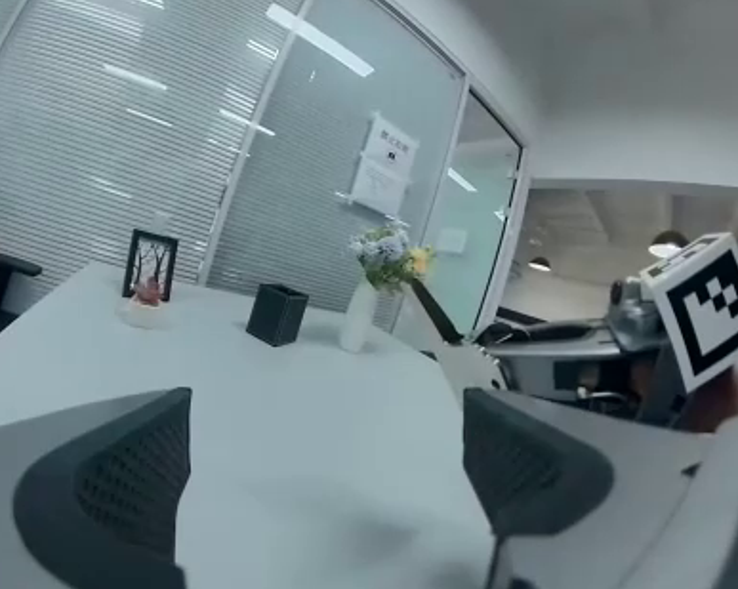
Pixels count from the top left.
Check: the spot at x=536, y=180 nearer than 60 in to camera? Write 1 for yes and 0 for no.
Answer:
0
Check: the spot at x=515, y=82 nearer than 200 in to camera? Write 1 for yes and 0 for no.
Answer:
1
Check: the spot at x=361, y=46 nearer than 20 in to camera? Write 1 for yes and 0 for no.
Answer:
0
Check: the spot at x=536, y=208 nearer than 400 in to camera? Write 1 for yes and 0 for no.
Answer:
1
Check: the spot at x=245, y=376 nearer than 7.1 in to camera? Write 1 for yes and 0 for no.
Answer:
0
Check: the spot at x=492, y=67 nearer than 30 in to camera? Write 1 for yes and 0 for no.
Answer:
0
